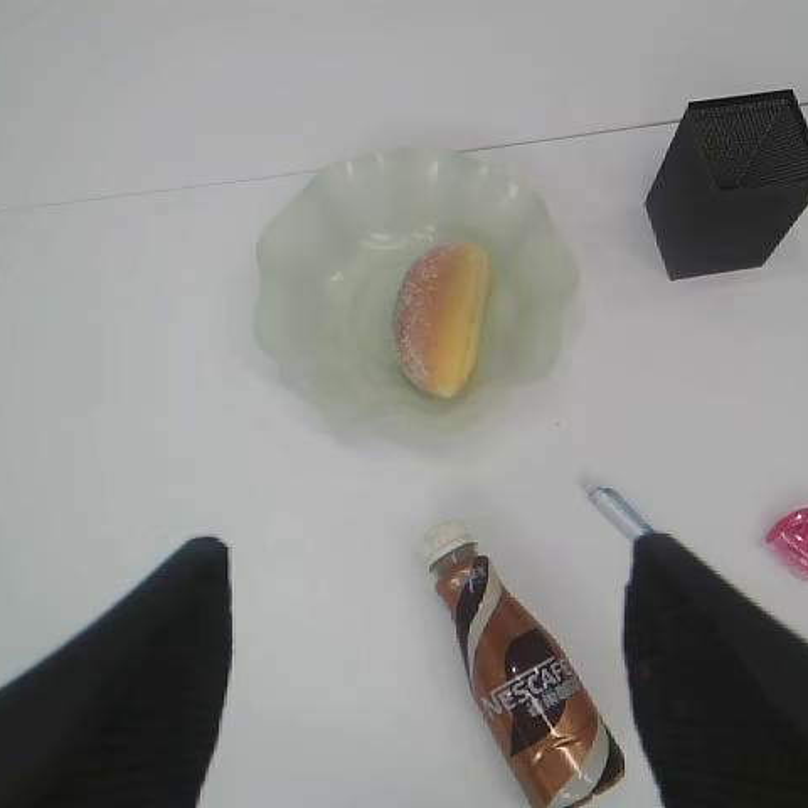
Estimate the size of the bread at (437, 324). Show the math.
True size ≈ 10.3 cm
Edges: (425, 390), (453, 245)
Size in the image = √((453 - 425)² + (390 - 245)²) = 148 px
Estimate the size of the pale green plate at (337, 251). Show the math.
True size ≈ 22.0 cm
Edges: (282, 372), (542, 202)
Size in the image = √((542 - 282)² + (372 - 202)²) = 311 px
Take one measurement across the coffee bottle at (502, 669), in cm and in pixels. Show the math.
True size ≈ 5.3 cm
Edges: (472, 687), (553, 640)
Size in the image = √((553 - 472)² + (687 - 640)²) = 94 px
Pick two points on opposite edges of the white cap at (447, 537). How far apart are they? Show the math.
True size ≈ 2.9 cm
Edges: (424, 551), (465, 527)
Size in the image = √((465 - 424)² + (551 - 527)²) = 48 px
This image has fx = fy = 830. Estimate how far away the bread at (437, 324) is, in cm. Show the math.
Depth = focal length · true size / size in the image = 830 · 10.3 / 148 = 57.8 cm
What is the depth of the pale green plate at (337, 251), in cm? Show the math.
Depth = focal length · true size / size in the image = 830 · 22.0 / 311 = 58.7 cm
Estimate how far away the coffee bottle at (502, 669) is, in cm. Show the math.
Depth = focal length · true size / size in the image = 830 · 5.3 / 94 = 46.8 cm
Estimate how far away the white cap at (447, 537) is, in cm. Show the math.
Depth = focal length · true size / size in the image = 830 · 2.9 / 48 = 50.1 cm
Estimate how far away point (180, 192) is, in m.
0.653
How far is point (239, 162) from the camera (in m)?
0.664
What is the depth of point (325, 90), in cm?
69.3
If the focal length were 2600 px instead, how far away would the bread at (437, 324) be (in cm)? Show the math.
Depth = focal length · true size / size in the image = 2600 · 10.3 / 148 = 180.9 cm
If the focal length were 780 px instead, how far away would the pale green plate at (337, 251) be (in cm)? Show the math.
Depth = focal length · true size / size in the image = 780 · 22.0 / 311 = 55.2 cm
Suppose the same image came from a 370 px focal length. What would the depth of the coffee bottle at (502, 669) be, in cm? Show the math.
Depth = focal length · true size / size in the image = 370 · 5.3 / 94 = 20.9 cm
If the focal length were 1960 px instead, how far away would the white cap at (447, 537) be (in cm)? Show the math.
Depth = focal length · true size / size in the image = 1960 · 2.9 / 48 = 118.4 cm
